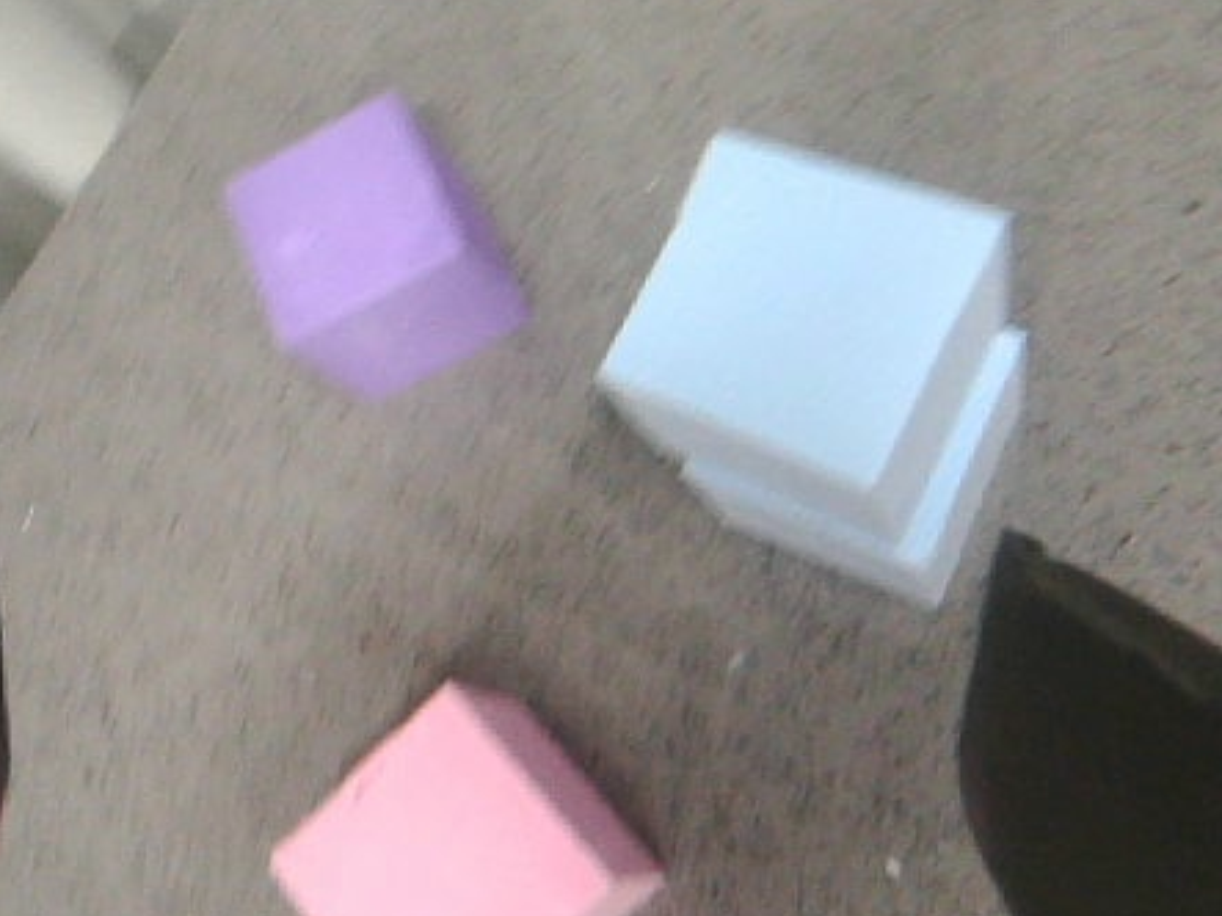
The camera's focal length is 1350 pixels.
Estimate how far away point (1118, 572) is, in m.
0.336
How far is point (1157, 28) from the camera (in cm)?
37.7
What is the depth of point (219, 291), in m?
0.457
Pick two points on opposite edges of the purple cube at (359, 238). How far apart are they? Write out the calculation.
Real span ≈ 8.0 cm
Endpoints: (304, 138), (434, 372)
Span in the image = √((434 − 304)² + (372 − 138)²) = 268 px
